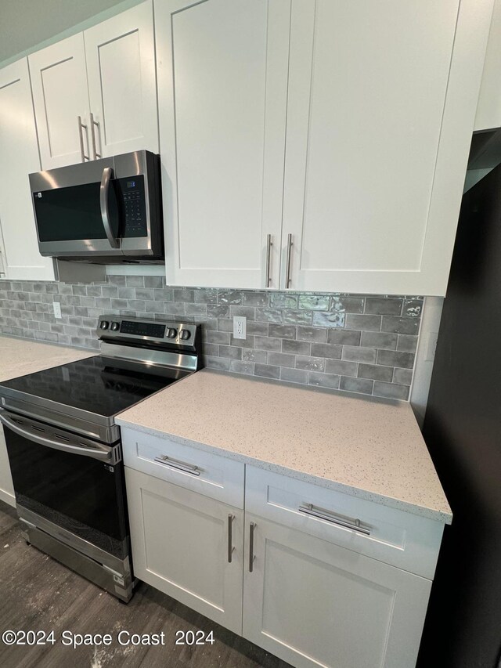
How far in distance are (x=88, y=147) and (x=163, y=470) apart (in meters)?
1.40

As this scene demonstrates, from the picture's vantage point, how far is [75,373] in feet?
5.01

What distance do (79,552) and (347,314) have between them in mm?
1675

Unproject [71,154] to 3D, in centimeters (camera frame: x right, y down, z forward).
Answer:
(-82, -83, 128)

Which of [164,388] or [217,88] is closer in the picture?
[217,88]

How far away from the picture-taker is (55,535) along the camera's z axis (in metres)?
1.36

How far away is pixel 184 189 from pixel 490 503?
1.34m

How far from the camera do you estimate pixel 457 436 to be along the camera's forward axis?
0.83 metres

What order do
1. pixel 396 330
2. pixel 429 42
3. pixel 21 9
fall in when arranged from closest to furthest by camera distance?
pixel 429 42 < pixel 396 330 < pixel 21 9

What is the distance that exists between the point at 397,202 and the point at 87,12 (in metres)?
1.95

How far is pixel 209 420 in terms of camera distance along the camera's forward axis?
3.38 ft

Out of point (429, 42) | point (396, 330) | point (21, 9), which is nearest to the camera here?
point (429, 42)

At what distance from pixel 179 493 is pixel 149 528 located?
0.92ft

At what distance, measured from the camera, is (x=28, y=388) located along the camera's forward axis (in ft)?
4.19

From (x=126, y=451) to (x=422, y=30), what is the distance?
5.27 ft

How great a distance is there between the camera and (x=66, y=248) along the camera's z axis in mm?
1301

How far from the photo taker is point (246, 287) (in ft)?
3.49

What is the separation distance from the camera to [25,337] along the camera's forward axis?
2.32 meters

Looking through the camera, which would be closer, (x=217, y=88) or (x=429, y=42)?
(x=429, y=42)

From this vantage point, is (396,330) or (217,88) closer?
(217,88)

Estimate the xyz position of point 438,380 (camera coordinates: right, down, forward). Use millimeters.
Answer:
(709, 174, 1042)

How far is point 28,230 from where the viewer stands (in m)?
1.53

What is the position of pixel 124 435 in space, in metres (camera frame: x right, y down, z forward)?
(-0.49, 0.39, 1.07)
